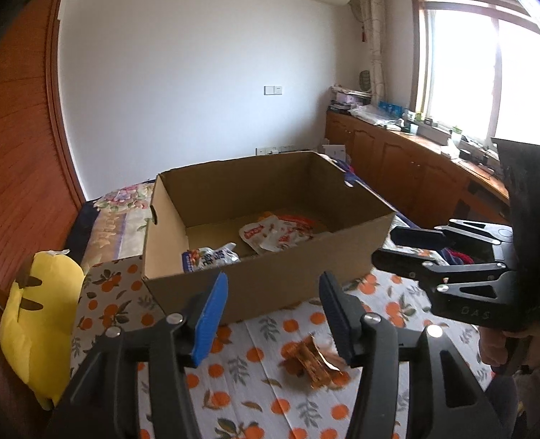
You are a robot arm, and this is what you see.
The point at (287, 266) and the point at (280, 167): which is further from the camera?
The point at (280, 167)
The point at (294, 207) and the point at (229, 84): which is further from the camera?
The point at (229, 84)
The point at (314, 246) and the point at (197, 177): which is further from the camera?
The point at (197, 177)
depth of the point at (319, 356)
20.6cm
